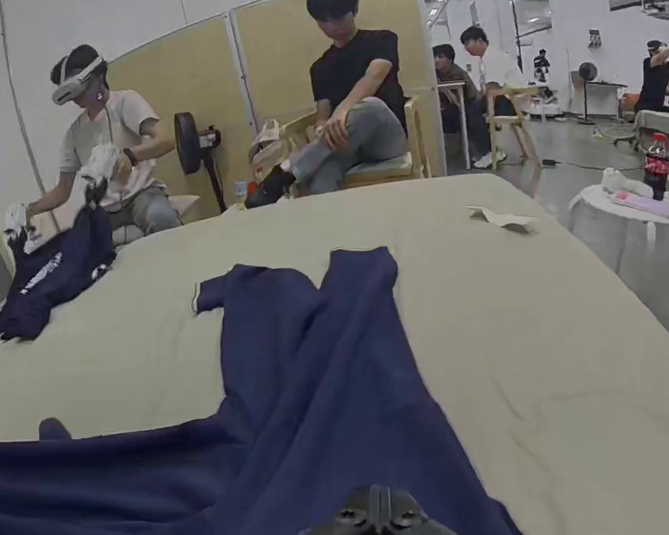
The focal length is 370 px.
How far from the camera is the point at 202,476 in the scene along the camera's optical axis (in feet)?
0.854

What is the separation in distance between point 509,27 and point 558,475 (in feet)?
25.683

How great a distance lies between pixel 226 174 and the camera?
6.843ft

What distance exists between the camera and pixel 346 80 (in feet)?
5.028

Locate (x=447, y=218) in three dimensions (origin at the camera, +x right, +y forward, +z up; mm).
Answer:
(217, 706, 100)

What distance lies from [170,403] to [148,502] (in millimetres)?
143

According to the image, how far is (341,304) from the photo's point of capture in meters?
0.457

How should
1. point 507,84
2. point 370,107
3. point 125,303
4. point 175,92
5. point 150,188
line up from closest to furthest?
point 125,303 < point 370,107 < point 150,188 < point 175,92 < point 507,84

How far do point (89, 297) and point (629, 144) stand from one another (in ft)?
16.934

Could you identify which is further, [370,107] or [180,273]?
[370,107]

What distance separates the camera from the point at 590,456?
208 millimetres

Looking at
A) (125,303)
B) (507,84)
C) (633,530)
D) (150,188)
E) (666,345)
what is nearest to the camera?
(633,530)

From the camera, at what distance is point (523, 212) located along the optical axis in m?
0.680

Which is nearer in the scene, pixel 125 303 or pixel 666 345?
pixel 666 345

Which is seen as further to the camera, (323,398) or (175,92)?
(175,92)

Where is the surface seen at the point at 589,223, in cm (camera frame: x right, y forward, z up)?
(60.7, 76.8, 13.2)

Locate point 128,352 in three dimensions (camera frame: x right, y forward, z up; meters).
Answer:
(-0.318, 0.512, -0.116)

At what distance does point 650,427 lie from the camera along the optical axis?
0.686 feet

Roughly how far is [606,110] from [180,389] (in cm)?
811.1

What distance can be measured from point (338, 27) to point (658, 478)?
167.4 centimetres

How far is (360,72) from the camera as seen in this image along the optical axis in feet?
4.841

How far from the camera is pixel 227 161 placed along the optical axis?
2065 mm

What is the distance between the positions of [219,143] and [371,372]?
79.07 inches
